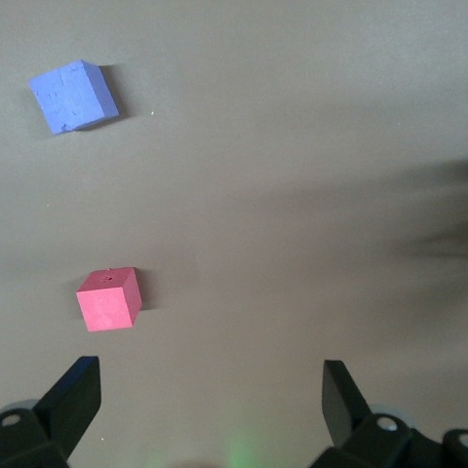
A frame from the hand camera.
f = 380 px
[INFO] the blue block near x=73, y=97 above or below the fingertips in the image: above
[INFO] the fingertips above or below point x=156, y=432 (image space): above
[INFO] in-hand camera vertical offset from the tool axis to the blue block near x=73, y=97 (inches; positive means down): -7.5
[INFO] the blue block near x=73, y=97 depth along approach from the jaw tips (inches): 9.7
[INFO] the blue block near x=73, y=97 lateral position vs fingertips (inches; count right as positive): -6.3
